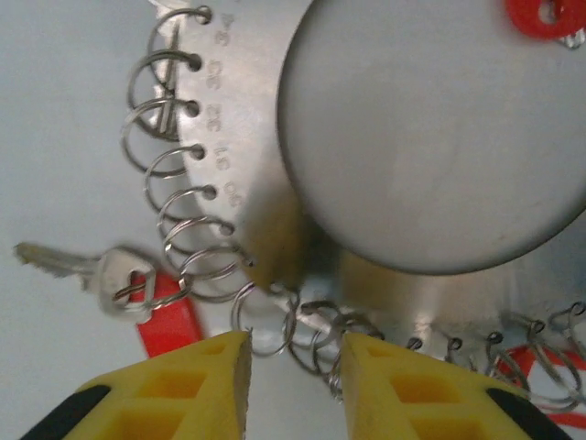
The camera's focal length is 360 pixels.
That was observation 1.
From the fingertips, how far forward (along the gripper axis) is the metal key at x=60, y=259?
3.2 cm
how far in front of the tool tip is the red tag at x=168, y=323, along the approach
2.2 cm
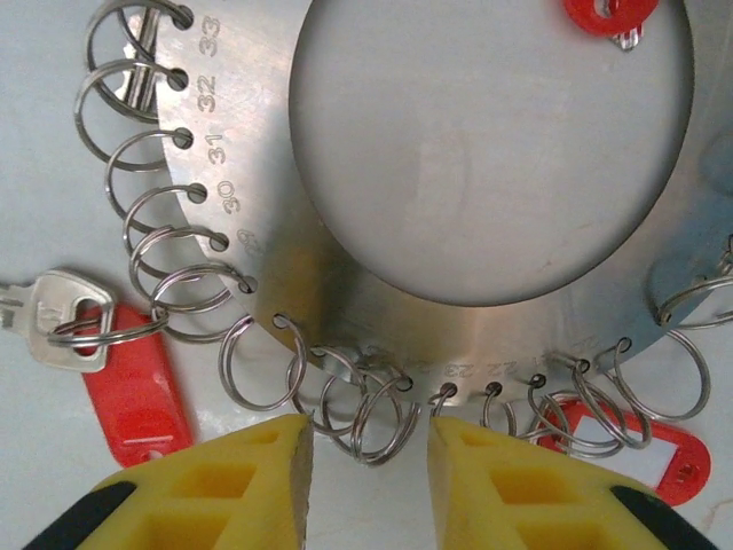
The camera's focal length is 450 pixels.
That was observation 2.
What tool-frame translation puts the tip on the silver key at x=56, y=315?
left: 7.6 cm, up: 1.5 cm, forward: 2.3 cm
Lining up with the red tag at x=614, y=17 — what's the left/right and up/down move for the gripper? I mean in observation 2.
right: 5.1 cm, up: 7.9 cm
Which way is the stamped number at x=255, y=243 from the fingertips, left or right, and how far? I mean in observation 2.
left: 2.7 cm
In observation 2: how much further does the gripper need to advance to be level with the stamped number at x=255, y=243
2.8 cm
